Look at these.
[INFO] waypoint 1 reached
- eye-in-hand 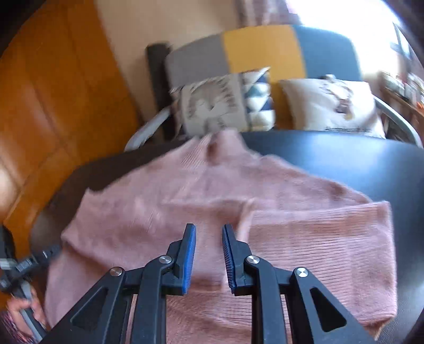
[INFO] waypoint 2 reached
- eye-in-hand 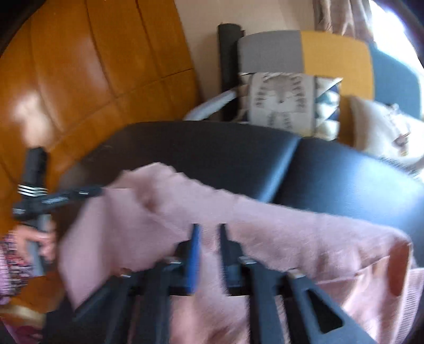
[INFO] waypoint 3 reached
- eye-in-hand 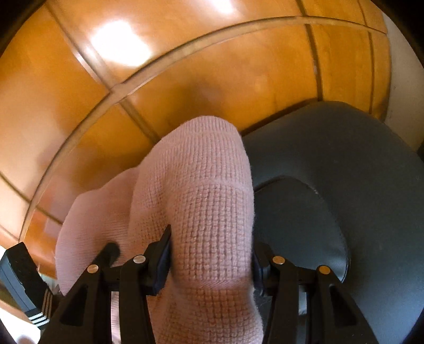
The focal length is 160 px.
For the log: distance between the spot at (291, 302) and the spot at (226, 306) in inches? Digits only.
1.5
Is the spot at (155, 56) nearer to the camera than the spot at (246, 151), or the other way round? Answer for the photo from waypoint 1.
spot at (246, 151)
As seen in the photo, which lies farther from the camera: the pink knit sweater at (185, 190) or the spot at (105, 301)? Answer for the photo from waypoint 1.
pink knit sweater at (185, 190)
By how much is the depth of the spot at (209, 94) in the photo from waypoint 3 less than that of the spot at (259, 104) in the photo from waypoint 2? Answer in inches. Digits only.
17.5
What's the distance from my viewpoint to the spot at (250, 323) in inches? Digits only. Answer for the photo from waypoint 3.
2.5
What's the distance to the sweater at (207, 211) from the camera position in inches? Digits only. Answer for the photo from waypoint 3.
3.8
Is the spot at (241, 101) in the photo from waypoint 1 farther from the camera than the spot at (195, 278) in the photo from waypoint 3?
Yes.
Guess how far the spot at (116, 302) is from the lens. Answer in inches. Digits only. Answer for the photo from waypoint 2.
1.8
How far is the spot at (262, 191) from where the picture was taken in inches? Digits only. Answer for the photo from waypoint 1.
7.8
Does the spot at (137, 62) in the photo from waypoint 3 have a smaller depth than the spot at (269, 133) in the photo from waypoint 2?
Yes.
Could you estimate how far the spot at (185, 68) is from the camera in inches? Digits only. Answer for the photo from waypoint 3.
7.7
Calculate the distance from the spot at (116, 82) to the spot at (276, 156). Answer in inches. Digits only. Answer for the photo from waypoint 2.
38.9
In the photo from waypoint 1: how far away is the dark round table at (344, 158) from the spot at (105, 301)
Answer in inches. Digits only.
13.6
